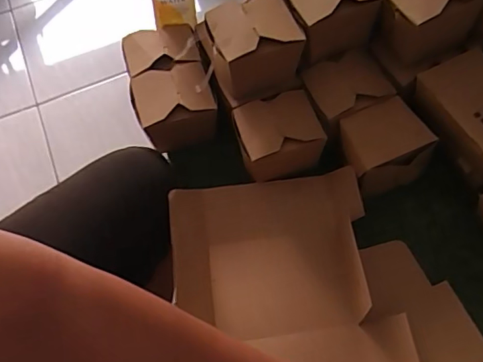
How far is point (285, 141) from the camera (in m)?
0.587
